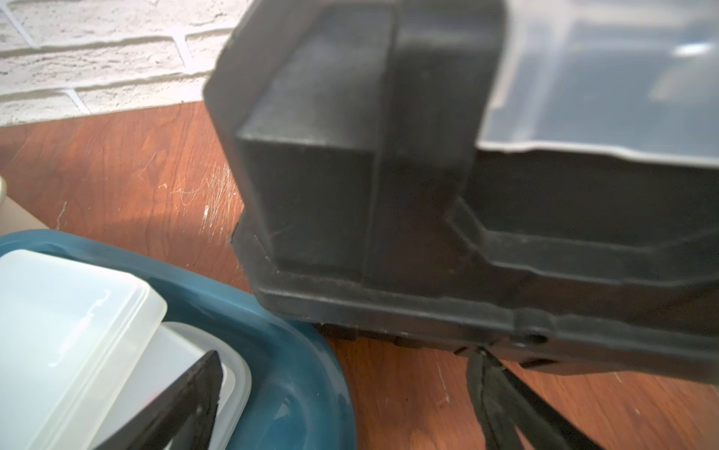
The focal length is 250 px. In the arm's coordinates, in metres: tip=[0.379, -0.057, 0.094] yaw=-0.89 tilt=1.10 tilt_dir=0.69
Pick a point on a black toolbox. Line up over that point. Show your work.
Black toolbox: at (351, 155)
Spot straight below the gripper: (350, 389)
Gap right in the image ≈ 0.002 m
Gap up in the image ≈ 0.026 m
Image right, in the arm's axes = (cos(yaw), sin(yaw)) = (cos(-0.89), sin(-0.89)) = (0.629, -0.777)
Image up, in the arm's axes = (-sin(yaw), cos(yaw)) = (0.777, 0.629)
Move = gap right * image right + gap up * image up = 0.002 * (0.629, -0.777) + 0.026 * (0.777, 0.629) = (0.021, 0.015) m
Goal = tip + move = (0.379, -0.057) + (0.021, 0.015) = (0.400, -0.042) m
Distance to move = sqrt(0.021^2 + 0.015^2) = 0.026 m
Lined up before moving (within 0.02 m)? 0.026 >= 0.02, so no
